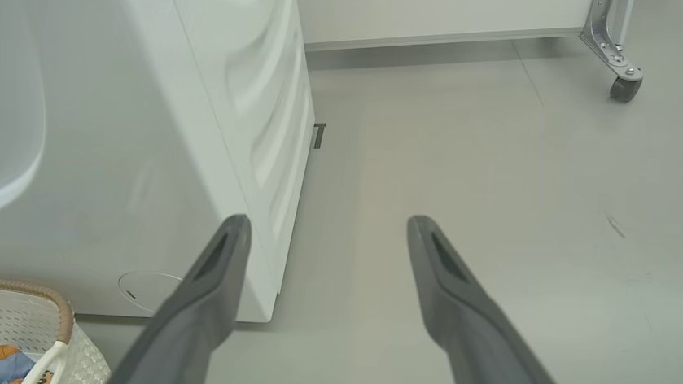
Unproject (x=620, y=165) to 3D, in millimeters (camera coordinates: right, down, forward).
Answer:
(455, -43, 687)

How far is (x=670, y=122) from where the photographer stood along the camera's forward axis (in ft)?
2.495

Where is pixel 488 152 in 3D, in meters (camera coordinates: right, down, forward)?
(0.257, -0.071, 0.740)

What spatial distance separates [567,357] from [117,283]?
1.694 feet

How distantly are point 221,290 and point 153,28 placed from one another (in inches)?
8.98

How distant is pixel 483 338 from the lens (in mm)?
76

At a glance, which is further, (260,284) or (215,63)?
(260,284)

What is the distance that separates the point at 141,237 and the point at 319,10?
688 mm

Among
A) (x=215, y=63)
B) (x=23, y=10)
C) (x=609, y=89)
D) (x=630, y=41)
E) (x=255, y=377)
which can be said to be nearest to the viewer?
(x=23, y=10)

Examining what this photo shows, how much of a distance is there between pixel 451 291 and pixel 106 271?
43.2cm

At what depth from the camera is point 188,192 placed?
1.063ft

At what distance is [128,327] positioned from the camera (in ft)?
1.681

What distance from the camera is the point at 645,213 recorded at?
0.606 meters

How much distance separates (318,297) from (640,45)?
97.8cm

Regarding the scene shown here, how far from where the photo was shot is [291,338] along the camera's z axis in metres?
0.494

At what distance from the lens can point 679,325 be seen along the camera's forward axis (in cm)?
47.6

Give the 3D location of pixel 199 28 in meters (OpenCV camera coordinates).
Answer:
(-0.111, -0.128, 0.314)

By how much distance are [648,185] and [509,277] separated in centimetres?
30.0

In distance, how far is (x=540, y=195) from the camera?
649mm

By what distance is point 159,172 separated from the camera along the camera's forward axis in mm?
309

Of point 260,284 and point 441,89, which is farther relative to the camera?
point 441,89

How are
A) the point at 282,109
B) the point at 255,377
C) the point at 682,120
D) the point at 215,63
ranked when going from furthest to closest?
the point at 682,120 → the point at 282,109 → the point at 255,377 → the point at 215,63

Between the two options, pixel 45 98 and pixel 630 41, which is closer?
pixel 45 98
